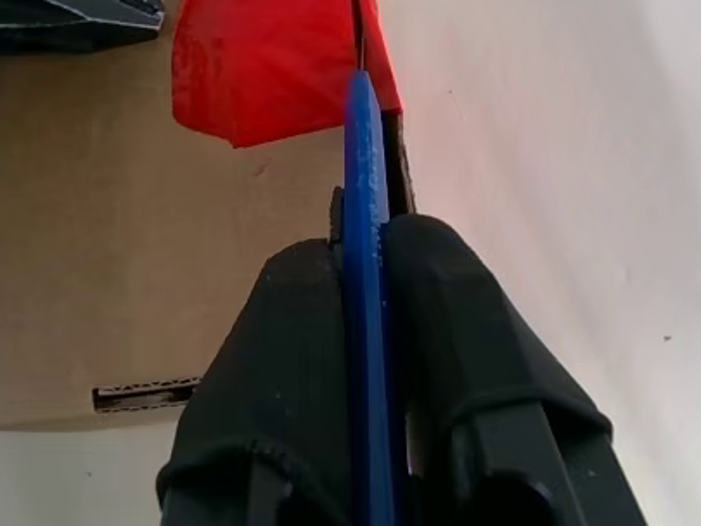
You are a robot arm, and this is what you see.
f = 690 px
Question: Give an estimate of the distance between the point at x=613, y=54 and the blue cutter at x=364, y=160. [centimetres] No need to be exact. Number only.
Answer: 14

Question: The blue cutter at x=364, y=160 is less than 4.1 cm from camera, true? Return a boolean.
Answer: False

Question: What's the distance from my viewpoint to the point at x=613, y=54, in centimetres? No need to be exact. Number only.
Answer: 20

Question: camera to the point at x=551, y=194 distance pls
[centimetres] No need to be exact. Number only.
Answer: 20

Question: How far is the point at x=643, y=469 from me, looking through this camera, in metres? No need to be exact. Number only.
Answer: 0.18

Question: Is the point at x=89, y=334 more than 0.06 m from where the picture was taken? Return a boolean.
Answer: True

